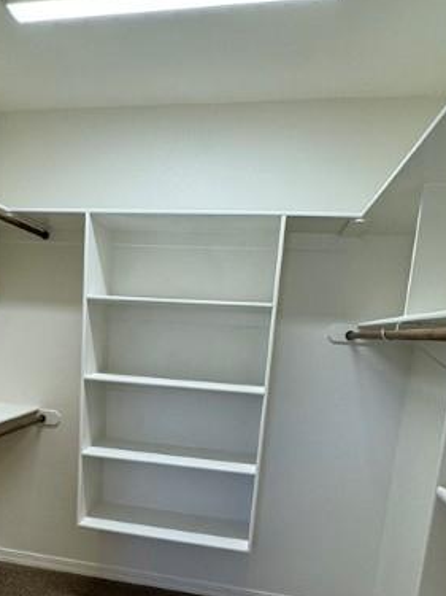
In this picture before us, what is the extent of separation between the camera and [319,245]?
2.60 metres

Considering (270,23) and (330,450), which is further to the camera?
(330,450)

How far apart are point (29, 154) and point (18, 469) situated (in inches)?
71.6

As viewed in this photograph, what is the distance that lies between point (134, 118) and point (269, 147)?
713 millimetres

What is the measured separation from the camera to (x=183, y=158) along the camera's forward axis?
2.67 metres

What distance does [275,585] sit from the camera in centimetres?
245

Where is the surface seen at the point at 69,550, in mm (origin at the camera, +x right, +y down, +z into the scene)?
(-952, 1560, 2536)

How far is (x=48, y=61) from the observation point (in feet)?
7.41

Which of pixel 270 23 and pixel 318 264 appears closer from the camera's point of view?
pixel 270 23

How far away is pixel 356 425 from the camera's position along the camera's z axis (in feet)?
8.24

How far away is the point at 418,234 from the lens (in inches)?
85.7

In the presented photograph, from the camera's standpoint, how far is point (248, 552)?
227cm

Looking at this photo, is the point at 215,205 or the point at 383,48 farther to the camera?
the point at 215,205

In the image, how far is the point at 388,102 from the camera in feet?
8.56

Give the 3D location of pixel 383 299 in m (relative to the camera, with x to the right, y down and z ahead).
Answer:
(0.78, 0.05, 2.55)

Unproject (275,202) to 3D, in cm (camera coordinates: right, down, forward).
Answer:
(24, -43, 261)

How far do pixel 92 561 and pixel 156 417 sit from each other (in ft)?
3.36

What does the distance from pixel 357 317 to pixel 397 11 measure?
3.89 ft

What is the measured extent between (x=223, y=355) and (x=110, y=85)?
139 cm

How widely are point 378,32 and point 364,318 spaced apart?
1144 mm

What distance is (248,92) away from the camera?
101 inches
